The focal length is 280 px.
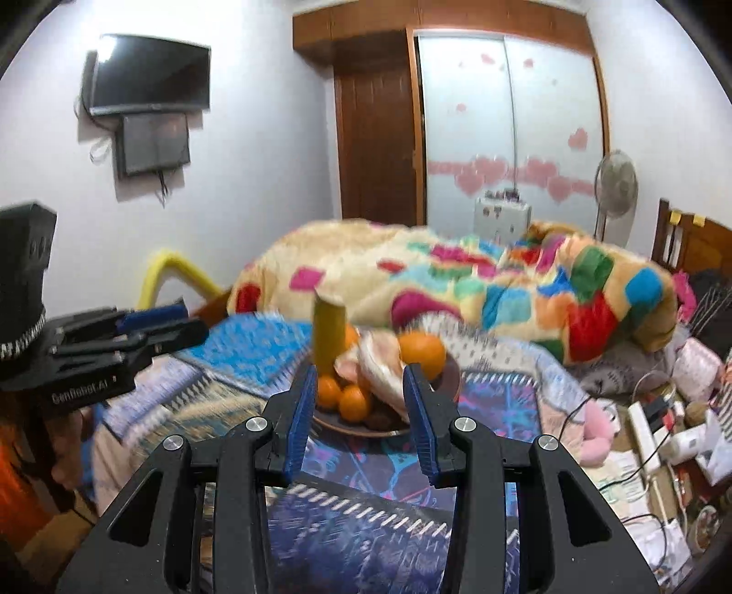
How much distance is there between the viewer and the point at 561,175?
1.521 meters

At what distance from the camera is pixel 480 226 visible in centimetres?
164.3

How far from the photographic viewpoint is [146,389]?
0.311 m

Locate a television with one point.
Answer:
[151, 79]

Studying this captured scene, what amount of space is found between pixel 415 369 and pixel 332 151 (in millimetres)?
3046

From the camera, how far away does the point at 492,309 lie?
589 mm

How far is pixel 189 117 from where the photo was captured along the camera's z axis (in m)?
1.089

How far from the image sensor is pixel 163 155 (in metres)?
0.960

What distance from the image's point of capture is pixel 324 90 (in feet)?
7.716

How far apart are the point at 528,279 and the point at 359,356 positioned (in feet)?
2.056

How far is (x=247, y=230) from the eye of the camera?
1.762 meters

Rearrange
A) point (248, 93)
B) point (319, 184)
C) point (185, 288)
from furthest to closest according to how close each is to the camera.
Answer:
point (319, 184)
point (248, 93)
point (185, 288)

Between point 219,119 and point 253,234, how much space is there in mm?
835

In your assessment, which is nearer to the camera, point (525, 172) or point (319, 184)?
point (525, 172)

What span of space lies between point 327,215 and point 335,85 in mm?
1472

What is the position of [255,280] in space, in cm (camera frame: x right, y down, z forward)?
(-31.2, -6.9, 83.1)

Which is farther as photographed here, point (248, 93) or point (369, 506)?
point (248, 93)

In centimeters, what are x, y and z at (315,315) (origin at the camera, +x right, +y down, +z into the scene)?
(-4.3, 1.2, 29.0)
